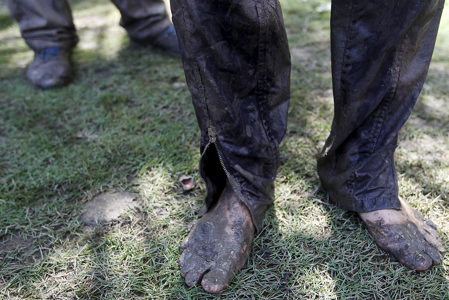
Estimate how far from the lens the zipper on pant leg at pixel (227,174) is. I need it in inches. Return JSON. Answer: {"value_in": 22.0}
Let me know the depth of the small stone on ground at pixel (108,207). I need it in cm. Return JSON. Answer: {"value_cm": 64.4}
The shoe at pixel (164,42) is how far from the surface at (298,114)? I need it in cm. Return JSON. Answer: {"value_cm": 45.0}
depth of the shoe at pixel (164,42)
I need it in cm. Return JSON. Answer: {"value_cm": 106.9}
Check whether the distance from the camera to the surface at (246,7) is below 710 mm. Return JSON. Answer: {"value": true}
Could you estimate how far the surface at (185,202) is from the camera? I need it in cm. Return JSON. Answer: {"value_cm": 64.5}
